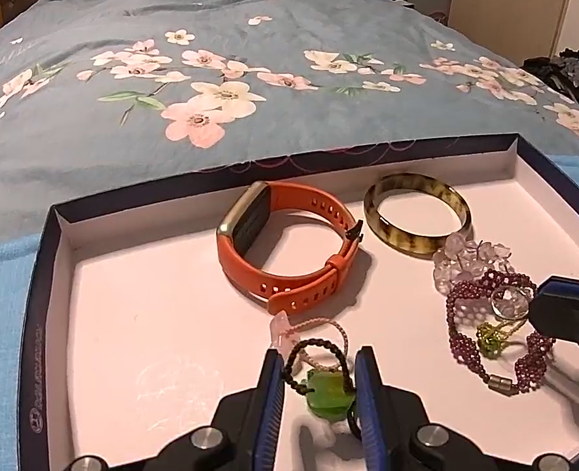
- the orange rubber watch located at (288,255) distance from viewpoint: 19.8 cm
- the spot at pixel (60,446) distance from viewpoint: 11.7 cm
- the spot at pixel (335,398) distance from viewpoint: 12.4 cm
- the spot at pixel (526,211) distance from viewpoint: 23.1 cm
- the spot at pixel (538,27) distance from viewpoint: 152.5 cm
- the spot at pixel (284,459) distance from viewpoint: 12.7 cm
